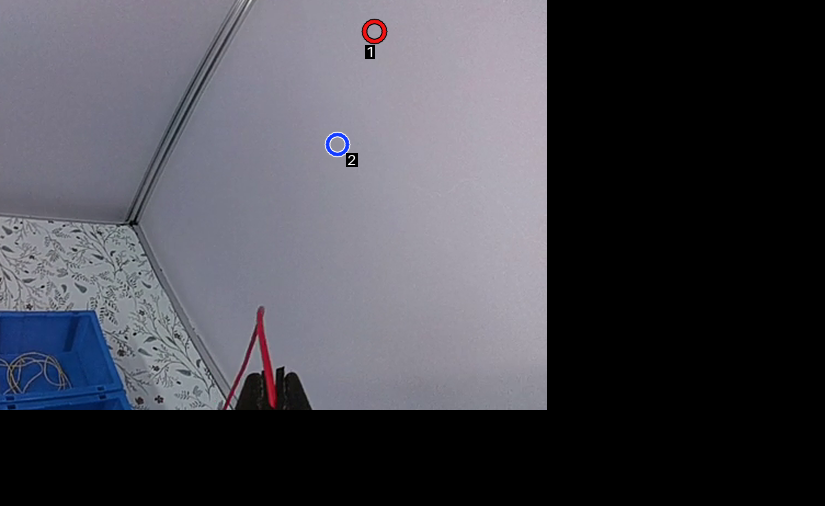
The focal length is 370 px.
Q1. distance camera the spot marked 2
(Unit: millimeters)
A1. 618

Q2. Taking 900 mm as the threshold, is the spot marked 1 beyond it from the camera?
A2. No.

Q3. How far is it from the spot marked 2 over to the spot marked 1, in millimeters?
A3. 211

